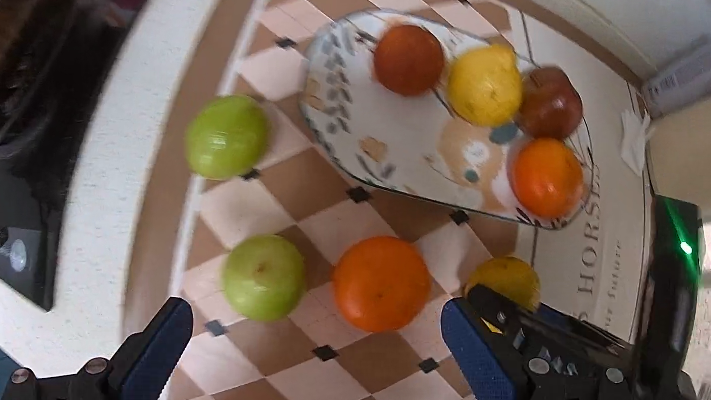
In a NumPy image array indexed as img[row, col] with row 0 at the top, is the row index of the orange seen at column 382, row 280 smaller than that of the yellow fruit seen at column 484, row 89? No
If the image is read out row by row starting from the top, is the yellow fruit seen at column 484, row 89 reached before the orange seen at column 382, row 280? Yes
